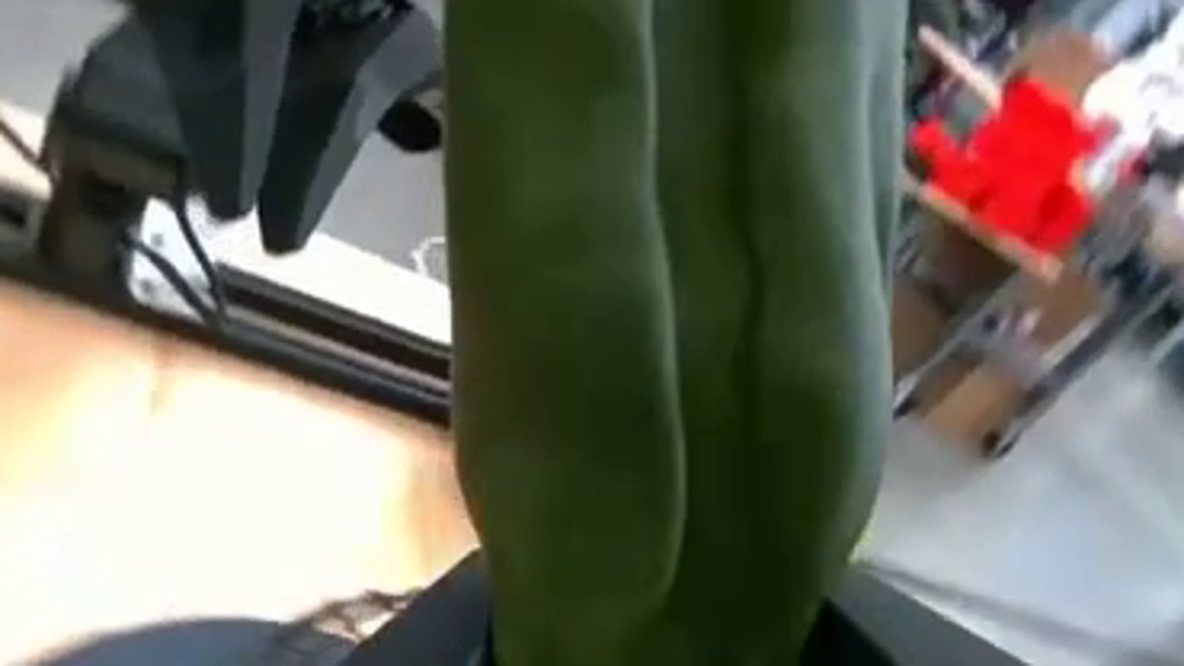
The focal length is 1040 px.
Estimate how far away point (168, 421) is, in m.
0.61
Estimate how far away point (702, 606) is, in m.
0.09
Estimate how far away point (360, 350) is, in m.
0.74
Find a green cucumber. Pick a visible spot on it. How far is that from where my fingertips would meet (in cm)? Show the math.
Where the fingertips would meet: at (638, 586), depth ~ 10.9 cm
Green cucumber: at (680, 308), depth ~ 8.2 cm
Forward = object depth - fingertip depth = 8.2 - 10.9 = -2.7 cm
Right of the fingertips ~ 0.1 cm
Down from the fingertips ~ -2.6 cm
Straight-line distance = sqrt(forward**2 + right**2 + down**2) = sqrt((-2.7)**2 + 0.1**2 + (-2.6)**2) = 3.7 cm
